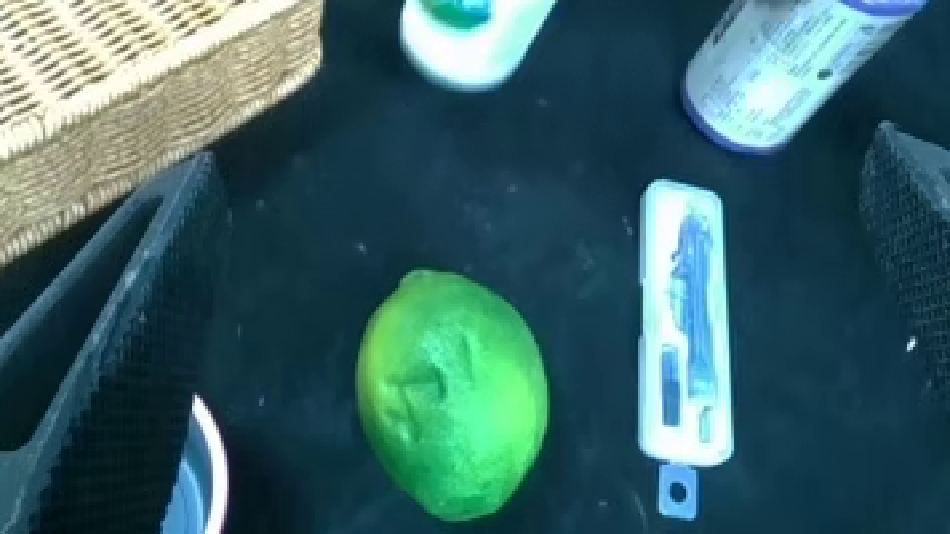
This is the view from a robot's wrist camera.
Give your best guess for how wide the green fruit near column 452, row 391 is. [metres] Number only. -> 0.064
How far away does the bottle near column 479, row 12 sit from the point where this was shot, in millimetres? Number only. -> 304
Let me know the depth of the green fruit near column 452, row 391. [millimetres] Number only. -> 273
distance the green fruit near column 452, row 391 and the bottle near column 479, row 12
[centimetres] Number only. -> 13.1
